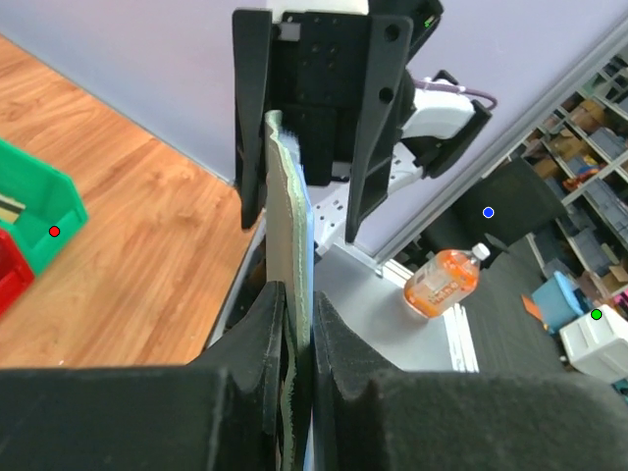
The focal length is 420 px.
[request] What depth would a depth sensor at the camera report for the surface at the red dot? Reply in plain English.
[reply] The camera sees the surface at the red dot at a depth of 1.6 ft.
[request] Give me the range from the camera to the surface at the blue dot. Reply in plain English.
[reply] Relative to the camera, the surface at the blue dot sits at a depth of 8.7 ft.
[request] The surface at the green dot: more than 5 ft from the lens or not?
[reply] yes
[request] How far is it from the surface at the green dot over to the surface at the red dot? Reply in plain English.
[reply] A string stretched from the surface at the green dot to the surface at the red dot would measure 13.1 ft.
